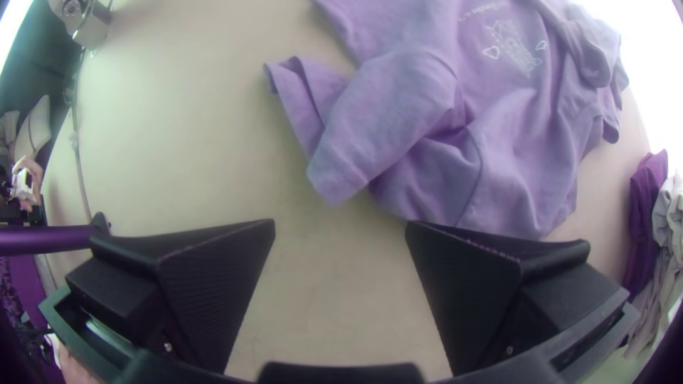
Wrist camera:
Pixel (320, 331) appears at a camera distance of 15.2 cm.
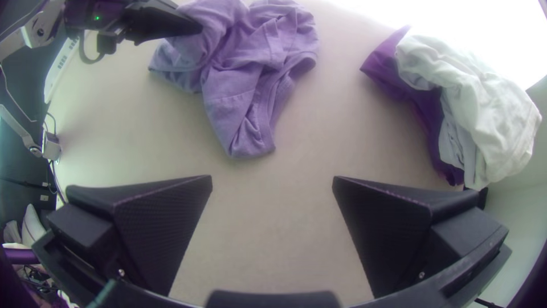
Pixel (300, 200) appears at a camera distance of 25.3 cm.
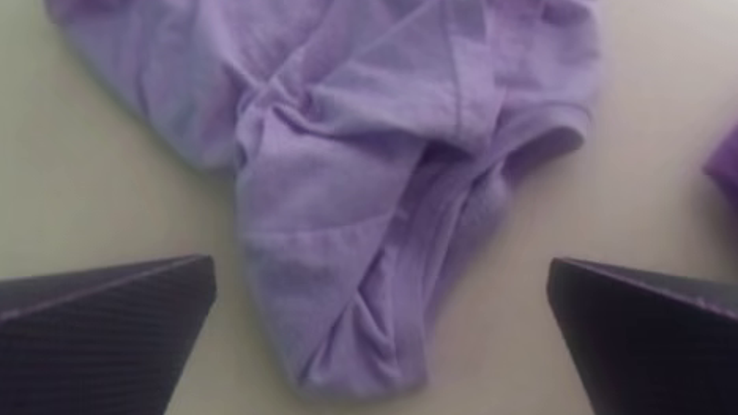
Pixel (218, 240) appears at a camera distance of 28.7 cm.
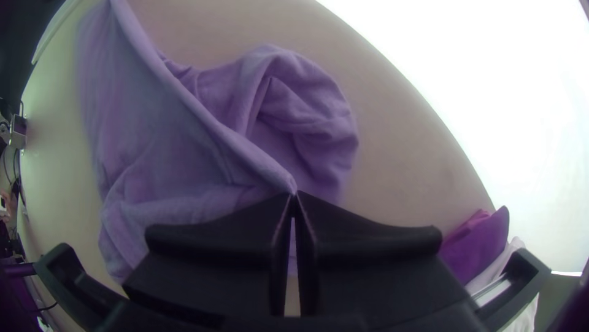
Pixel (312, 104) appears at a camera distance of 15.5 cm.
